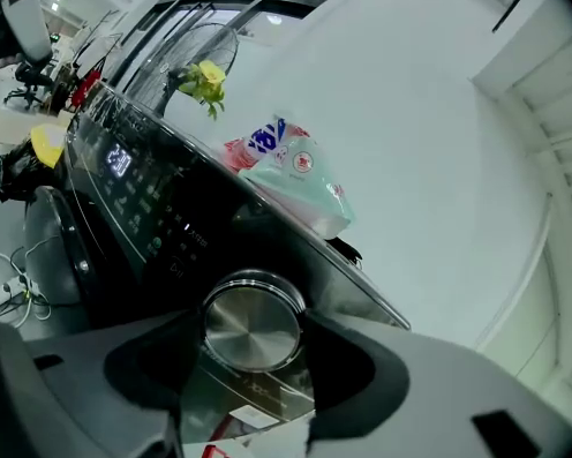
which one closer to camera, the point at (373, 185) or the point at (166, 126)? Reply in plain English.

The point at (166, 126).

What is the distance between the camera and the point at (152, 140)? Reply in plain English.

Close to 10.8 cm.

The point at (374, 88) to the point at (105, 197), how far? Reply in plain English.

My estimate is 122.6 cm.

Give the depth of the point at (400, 269) relative to the camera. Reply in plain English.

About 75.6 cm.

Which is nearest the camera out of the point at (355, 182) and the point at (105, 197)? Reply in plain English.

Closer: the point at (105, 197)

In this picture, how far from the camera is the point at (374, 88)? Reply in plain English.

Depth: 79.3 cm.

How far is the point at (166, 126) away from the point at (373, 185)? Reply in plain English.

Roughly 89.4 cm.

